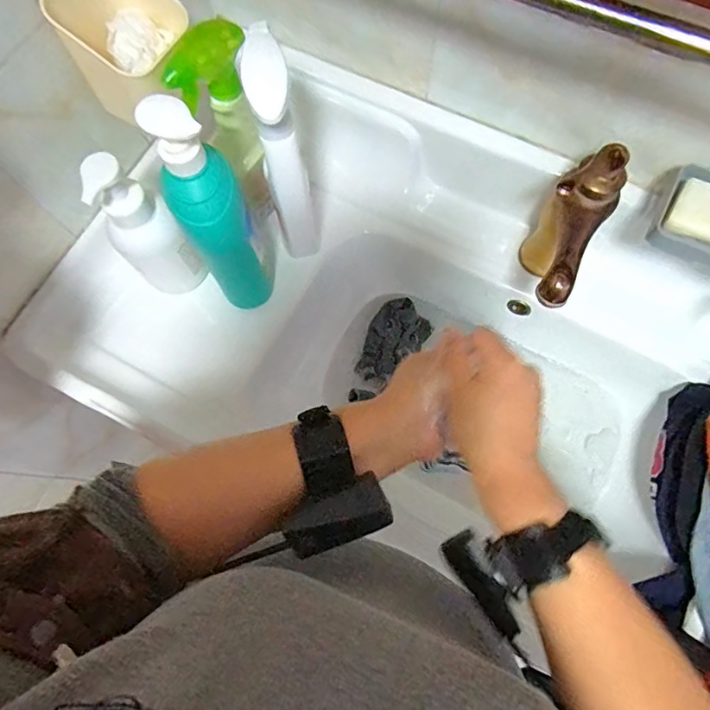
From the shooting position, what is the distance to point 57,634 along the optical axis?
0.22 meters

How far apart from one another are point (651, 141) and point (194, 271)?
0.52 meters

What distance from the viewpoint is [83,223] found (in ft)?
1.94

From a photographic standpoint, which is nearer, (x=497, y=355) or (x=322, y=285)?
(x=497, y=355)

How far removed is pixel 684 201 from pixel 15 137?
0.65 metres

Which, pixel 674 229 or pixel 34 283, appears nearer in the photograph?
pixel 674 229

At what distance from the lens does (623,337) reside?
2.127 ft

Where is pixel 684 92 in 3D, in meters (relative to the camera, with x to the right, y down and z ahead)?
(0.302, -0.240, 0.449)

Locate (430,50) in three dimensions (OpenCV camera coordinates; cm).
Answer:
(8.1, -32.5, 52.2)

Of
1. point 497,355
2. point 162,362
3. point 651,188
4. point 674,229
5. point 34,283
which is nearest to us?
point 497,355

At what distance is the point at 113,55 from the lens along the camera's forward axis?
0.48m

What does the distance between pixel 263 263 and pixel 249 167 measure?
0.11m

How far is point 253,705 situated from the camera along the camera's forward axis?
0.18 metres

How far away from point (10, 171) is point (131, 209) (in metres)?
0.14

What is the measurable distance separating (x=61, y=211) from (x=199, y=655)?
546 millimetres

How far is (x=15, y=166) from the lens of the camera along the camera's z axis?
502 mm

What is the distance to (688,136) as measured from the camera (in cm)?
47.3

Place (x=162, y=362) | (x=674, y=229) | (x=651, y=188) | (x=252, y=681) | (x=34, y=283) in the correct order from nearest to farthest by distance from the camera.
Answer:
(x=252, y=681) < (x=674, y=229) < (x=651, y=188) < (x=34, y=283) < (x=162, y=362)

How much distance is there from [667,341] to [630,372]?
0.191ft

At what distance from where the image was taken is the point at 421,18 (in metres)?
0.50

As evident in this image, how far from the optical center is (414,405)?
363mm

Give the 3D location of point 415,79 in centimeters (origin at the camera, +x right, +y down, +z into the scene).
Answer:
(6.9, -31.6, 56.3)

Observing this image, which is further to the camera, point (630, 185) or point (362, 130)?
point (362, 130)
